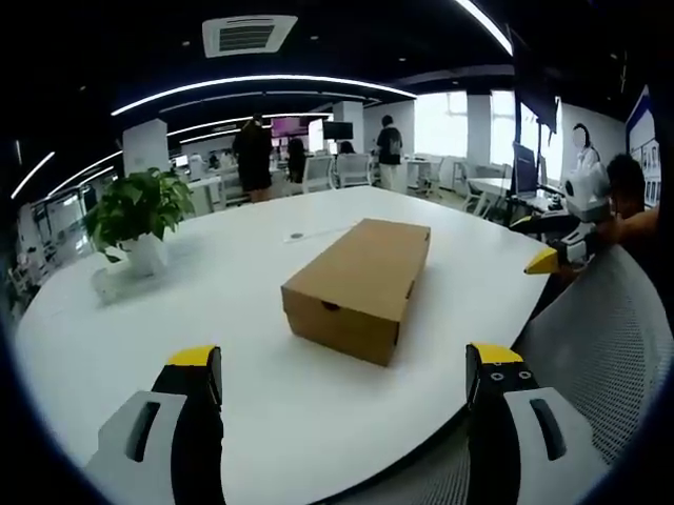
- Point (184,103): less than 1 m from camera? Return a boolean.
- False
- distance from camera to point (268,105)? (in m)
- Roughly 5.156 m.
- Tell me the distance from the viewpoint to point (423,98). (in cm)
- Roughly 481.8 cm.
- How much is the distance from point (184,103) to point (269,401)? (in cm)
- Roughly 584.1 cm.
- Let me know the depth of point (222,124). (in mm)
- Roughly 5089 mm.
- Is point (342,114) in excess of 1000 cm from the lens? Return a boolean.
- False
